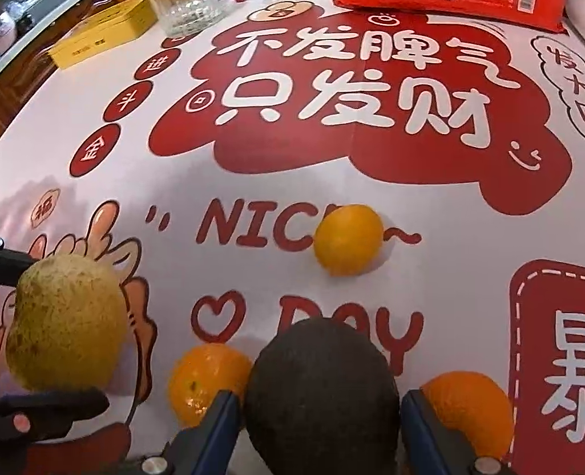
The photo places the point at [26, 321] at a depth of 11.1 centimeters.
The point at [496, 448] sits 9.4 centimeters from the camera.
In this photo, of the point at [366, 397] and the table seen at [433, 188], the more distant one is the table seen at [433, 188].
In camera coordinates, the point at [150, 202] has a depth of 22.4 centimeters.
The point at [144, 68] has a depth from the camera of 34.6 centimeters.
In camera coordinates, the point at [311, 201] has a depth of 20.0 centimeters.
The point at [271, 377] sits 10.5 centimeters from the camera.
